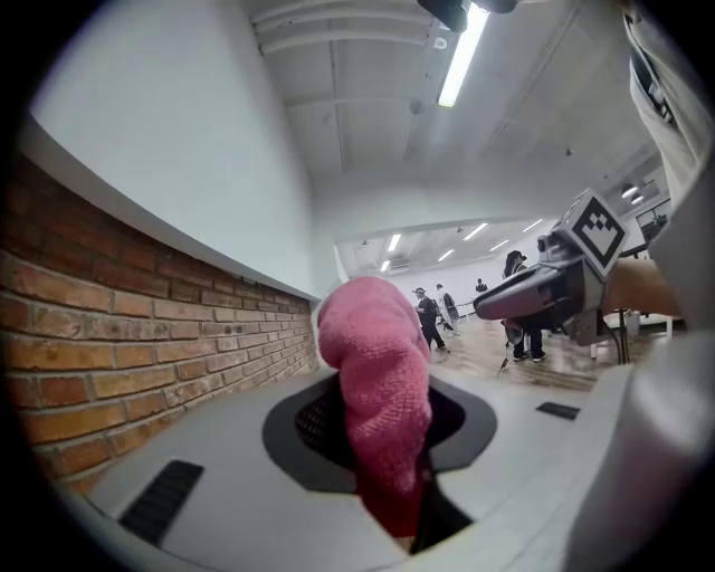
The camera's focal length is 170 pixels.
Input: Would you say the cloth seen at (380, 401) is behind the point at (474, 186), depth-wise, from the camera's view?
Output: No
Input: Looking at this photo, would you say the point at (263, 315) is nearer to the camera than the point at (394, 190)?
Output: Yes
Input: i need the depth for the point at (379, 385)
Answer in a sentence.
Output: It's 7 cm away.
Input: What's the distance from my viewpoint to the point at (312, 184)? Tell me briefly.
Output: Around 203 cm.
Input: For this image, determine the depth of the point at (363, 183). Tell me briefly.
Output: Depth: 206 cm.
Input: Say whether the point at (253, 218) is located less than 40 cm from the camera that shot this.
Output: No
